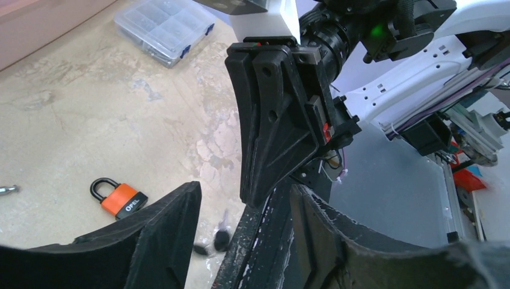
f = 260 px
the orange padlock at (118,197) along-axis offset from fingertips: 10.1 cm
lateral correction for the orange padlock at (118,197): Left
